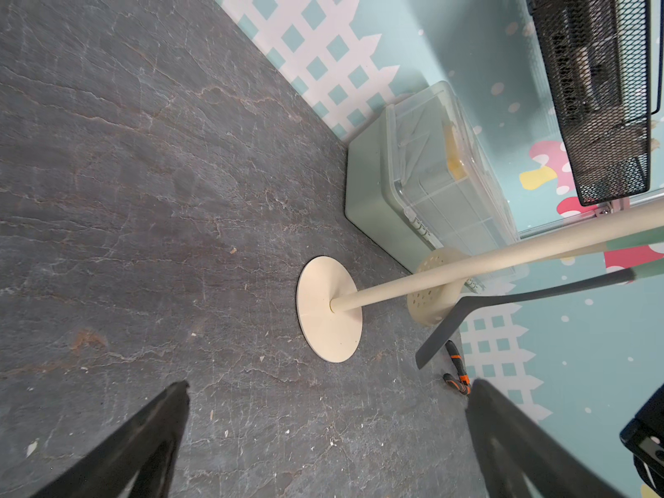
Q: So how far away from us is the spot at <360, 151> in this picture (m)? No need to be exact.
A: Roughly 0.53 meters.
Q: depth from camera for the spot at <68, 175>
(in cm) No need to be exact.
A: Roughly 21 centimeters.
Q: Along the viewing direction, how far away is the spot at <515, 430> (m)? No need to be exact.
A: Roughly 0.07 meters.
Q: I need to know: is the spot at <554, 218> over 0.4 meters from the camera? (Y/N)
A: Y.
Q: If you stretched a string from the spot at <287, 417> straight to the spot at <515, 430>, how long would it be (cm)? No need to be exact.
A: Roughly 28 centimeters.
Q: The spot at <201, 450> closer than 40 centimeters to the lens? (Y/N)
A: Y.
